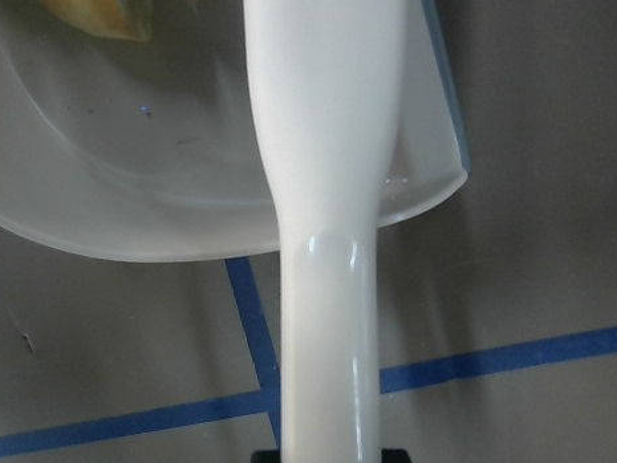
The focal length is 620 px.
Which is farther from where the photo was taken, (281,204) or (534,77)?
(534,77)

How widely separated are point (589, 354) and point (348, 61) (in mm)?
144

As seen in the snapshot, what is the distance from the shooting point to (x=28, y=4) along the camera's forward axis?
0.227 metres

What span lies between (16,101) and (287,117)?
0.448 feet

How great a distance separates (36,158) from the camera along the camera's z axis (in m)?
0.232

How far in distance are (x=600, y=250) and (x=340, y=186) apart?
11.7 cm

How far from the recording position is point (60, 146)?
9.27 inches

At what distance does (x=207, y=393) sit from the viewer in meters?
0.247

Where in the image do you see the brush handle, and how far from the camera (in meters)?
[328, 212], 0.146 meters

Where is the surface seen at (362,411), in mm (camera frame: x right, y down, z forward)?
(13, 42, 141)

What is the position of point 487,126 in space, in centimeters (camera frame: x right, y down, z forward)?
(6.0, -3.5, 21.4)

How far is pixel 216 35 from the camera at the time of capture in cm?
22.2

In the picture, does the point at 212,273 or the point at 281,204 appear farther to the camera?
the point at 212,273

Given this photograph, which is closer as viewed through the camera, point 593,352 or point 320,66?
point 320,66

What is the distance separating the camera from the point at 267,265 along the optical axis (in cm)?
23.4

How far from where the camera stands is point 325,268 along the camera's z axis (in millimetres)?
144

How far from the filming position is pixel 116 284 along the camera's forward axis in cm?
24.5

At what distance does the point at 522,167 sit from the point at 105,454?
20.5 centimetres
